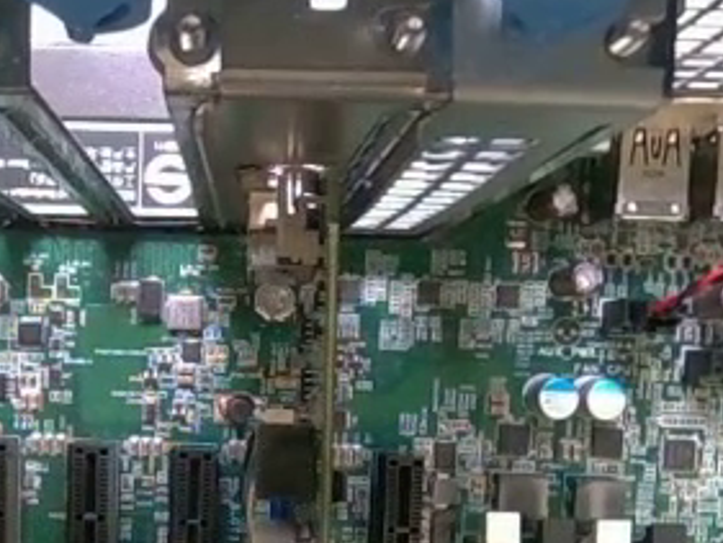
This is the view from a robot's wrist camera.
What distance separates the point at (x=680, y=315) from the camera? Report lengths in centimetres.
19.3

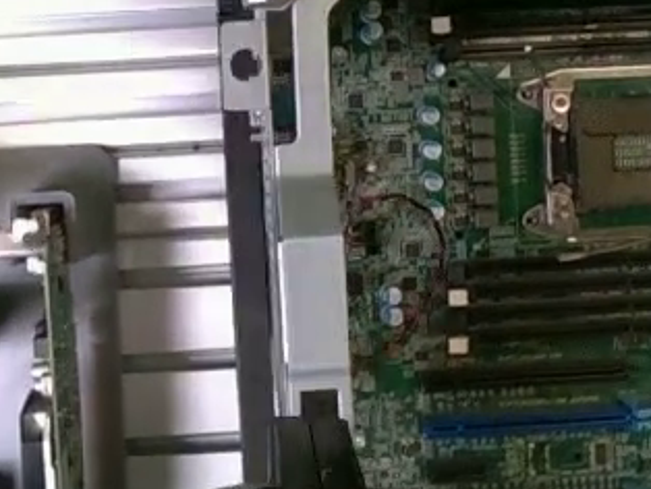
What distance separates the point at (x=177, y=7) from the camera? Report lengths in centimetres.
36.3

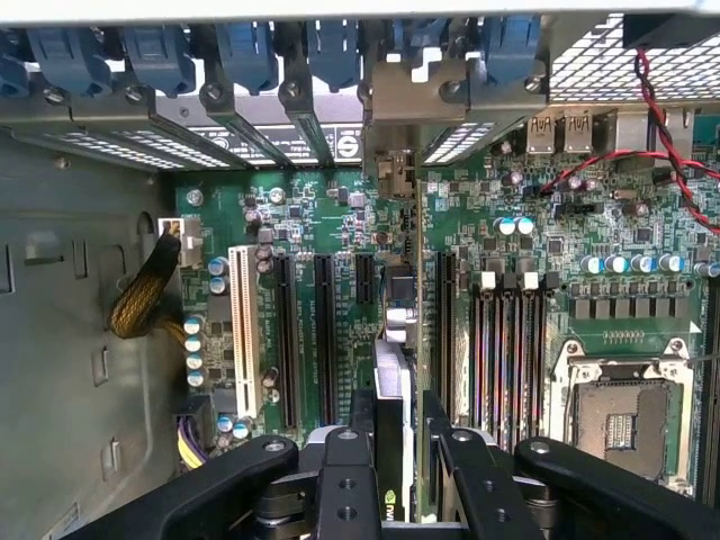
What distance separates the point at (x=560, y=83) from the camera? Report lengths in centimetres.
15.7

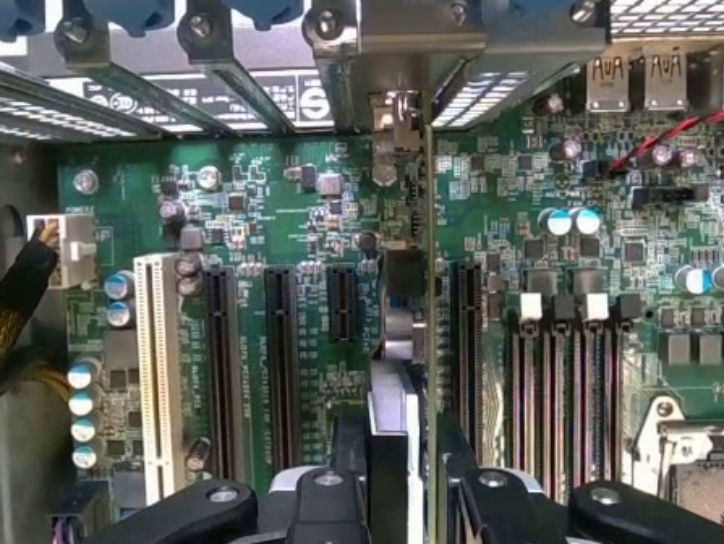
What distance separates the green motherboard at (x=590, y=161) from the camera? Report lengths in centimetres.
21.1

